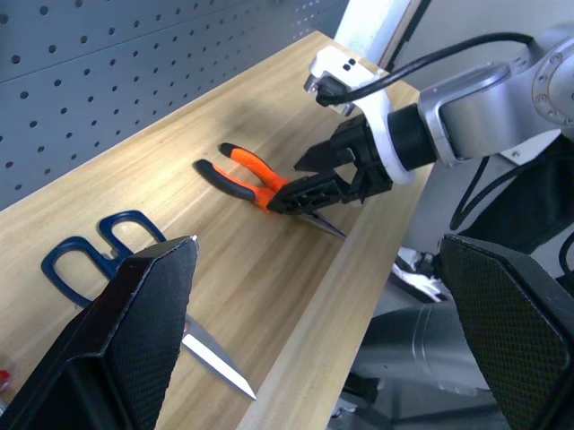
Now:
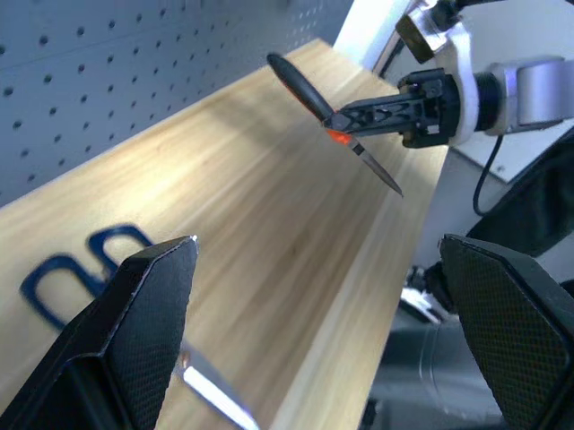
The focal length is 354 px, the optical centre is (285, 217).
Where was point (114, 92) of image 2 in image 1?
[118, 92]
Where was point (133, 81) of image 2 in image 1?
[135, 81]
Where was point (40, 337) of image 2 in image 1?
[59, 307]
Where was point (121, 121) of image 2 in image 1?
[126, 118]
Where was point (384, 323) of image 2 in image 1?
[371, 298]
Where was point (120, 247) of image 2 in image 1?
[127, 230]
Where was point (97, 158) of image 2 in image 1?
[105, 152]
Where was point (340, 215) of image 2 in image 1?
hidden
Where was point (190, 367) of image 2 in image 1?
[189, 335]
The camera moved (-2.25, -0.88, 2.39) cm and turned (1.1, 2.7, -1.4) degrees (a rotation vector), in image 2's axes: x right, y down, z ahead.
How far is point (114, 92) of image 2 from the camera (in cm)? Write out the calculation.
Same point in image 1: (118, 92)
Lens distortion: small
Without the rotation = (118, 92) rotated by (-1.1, -2.7, 1.4) degrees = (101, 92)
Shift in x = 101 - 114 = -13 px
Pixels from centre = 101 - 285 = -184 px
Depth = (focal length × move right - pixels from centre × move ahead) / shift = (354 × (-2.25) - (-184) × 2.39) / (-13) = (-796.5 - (-439.76)) / (-13) = -356.74 / (-13) = 27.4 cm
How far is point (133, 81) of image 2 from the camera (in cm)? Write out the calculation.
Same point in image 1: (135, 81)
Lens distortion: small
Without the rotation = (135, 81) rotated by (-1.1, -2.7, 1.4) degrees = (119, 82)
Shift in x = 119 - 133 = -14 px
Pixels from centre = 119 - 285 = -166 px
Depth = (focal length × move right - pixels from centre × move ahead) / shift = (354 × (-2.25) - (-166) × 2.39) / (-14) = (-796.5 - (-396.74)) / (-14) = -399.76 / (-14) = 28.6 cm
